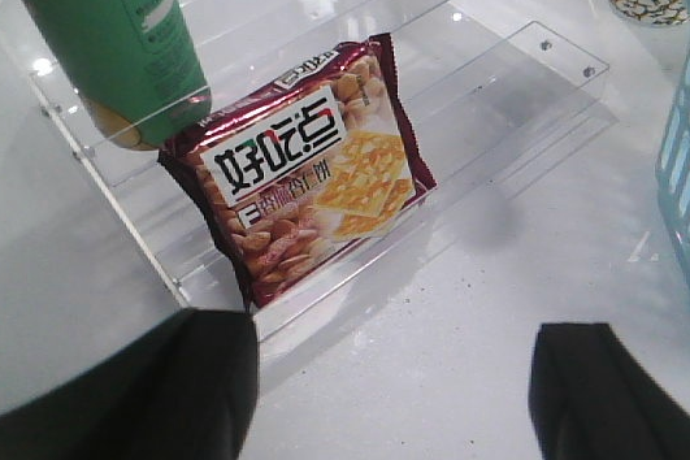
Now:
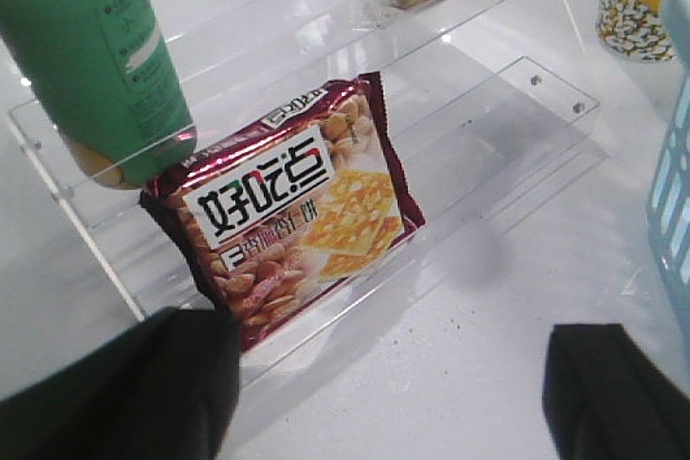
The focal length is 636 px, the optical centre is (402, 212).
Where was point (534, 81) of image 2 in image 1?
[544, 46]
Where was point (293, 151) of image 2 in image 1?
[305, 111]
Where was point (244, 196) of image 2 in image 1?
[259, 155]
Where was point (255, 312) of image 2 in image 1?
[271, 269]
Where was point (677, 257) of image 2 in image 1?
[686, 215]
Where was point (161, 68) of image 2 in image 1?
[176, 29]
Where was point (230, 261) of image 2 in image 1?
[247, 219]
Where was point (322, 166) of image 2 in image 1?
[335, 127]
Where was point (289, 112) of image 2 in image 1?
[301, 73]
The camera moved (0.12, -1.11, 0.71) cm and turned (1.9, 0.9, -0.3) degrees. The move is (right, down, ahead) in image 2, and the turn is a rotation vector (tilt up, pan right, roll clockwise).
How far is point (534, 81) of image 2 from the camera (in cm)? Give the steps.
Match in image 1: (544, 46)
Lens distortion: small
Corrected for the turn = (544, 46) rotated by (-1.9, -0.9, 0.3) degrees = (533, 70)
Disparity in y = 70 - 81 = -11 px
Pixels from centre = 70 - 212 = -142 px
Depth = (focal length · move down - pixels from centre · move ahead) / disparity = (636 · (-1.11) - (-142) · 0.71) / (-11) = (-705.96 - (-100.82)) / (-11) = -605.14 / (-11) = 55.0 cm
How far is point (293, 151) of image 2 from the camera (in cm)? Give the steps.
Match in image 1: (305, 111)
Lens distortion: small
Corrected for the turn = (305, 111) rotated by (-1.9, -0.9, 0.3) degrees = (296, 132)
Disparity in y = 132 - 151 = -19 px
Pixels from centre = 132 - 212 = -80 px
Depth = (focal length · move down - pixels from centre · move ahead) / disparity = (636 · (-1.11) - (-80) · 0.71) / (-19) = (-705.96 - (-56.8)) / (-19) = -649.16 / (-19) = 34.2 cm
